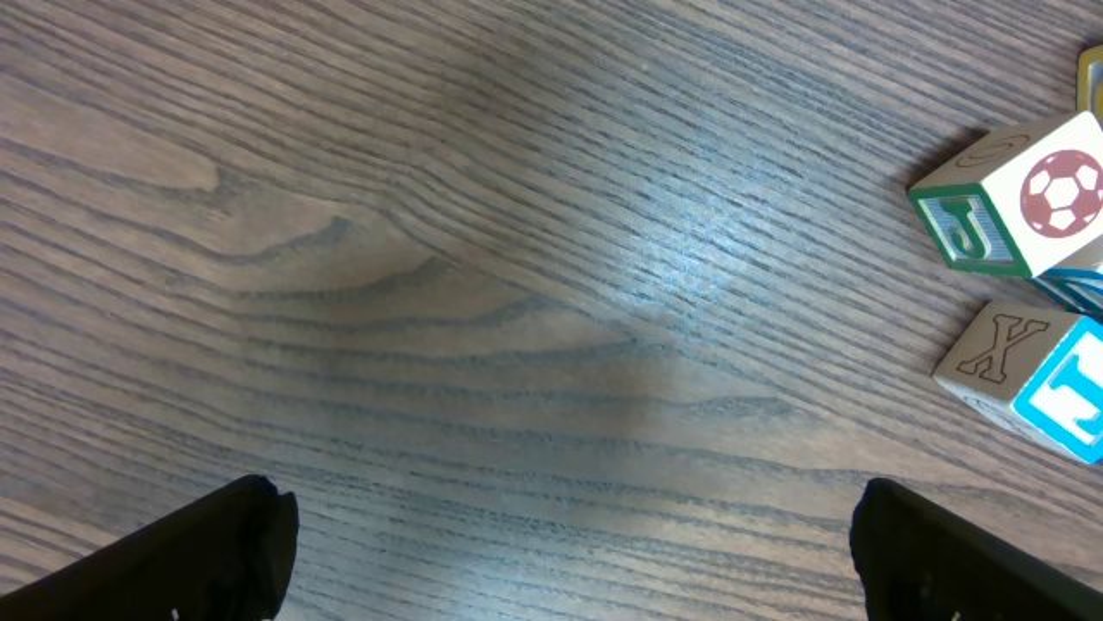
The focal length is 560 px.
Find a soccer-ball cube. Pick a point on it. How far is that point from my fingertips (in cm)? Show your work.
Where the fingertips would meet: at (547, 510), depth ≈ 9.5 cm
Soccer-ball cube: at (1009, 204), depth ≈ 13.8 cm
Ahead = object depth - fingertip depth = 13.8 - 9.5 = 4.3 cm
Right of the fingertips ≈ 11.5 cm
Down from the fingertips ≈ -6.1 cm
Straight-line distance = sqrt(ahead^2 + right^2 + down^2) = sqrt(4.3^2 + 11.5^2 + (-6.1)^2) = 13.7 cm
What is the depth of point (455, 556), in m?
0.181
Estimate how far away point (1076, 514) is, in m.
0.183
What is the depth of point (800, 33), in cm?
16.2
